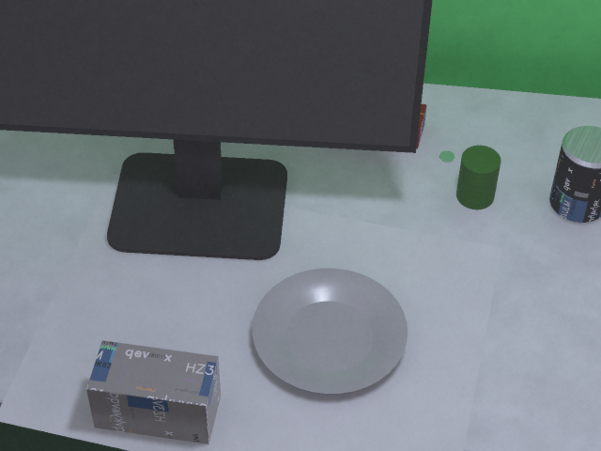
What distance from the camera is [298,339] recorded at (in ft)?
4.96

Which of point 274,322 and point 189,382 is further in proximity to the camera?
point 274,322

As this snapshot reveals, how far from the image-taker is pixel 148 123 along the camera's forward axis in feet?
5.06

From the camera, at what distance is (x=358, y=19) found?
139.9 cm

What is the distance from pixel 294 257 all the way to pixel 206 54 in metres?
0.29

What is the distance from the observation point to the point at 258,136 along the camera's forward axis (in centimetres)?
154.6

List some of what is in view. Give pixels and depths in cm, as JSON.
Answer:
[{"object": "plate", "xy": [330, 331], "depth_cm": 152.2}, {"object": "box", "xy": [154, 392], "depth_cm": 137.4}]

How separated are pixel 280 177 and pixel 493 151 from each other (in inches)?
10.98

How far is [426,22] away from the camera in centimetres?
139.6

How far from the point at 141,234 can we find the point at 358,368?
33.5cm

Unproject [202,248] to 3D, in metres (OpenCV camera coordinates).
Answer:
(-0.123, 0.029, 1.597)

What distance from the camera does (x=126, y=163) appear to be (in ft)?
5.56

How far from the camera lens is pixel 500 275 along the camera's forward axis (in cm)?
158.6

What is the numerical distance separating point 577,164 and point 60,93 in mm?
633

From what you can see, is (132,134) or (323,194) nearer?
(132,134)

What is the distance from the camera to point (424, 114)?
1730 millimetres

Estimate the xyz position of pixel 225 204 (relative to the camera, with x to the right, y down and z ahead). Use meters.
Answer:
(-0.096, -0.027, 1.647)

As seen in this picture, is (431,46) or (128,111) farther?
(431,46)
